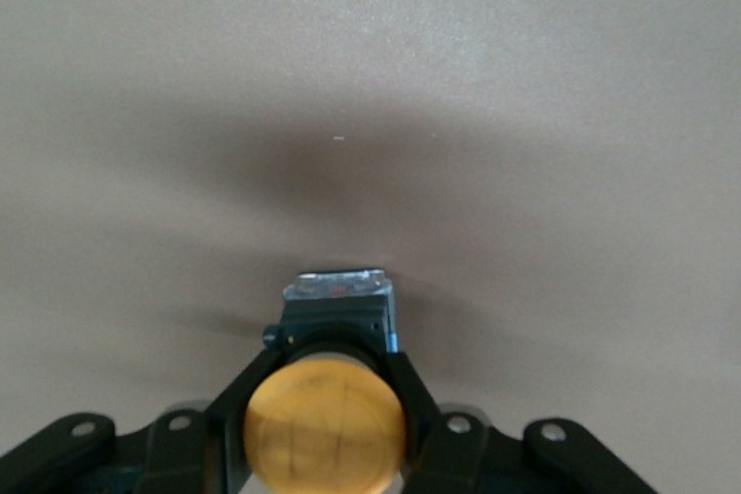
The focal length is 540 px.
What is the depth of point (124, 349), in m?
0.206
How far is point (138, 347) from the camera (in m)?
0.205
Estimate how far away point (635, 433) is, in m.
0.209
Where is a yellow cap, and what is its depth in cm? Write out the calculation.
Location: (323, 429)
Edge pixels: (244, 436), (404, 436)
Apparent size = 404 - 244 = 160 px
Actual size: about 3.7 cm
Depth = focal length * actual size / apparent size = 540 * 3.7 / 160 = 12.5 cm
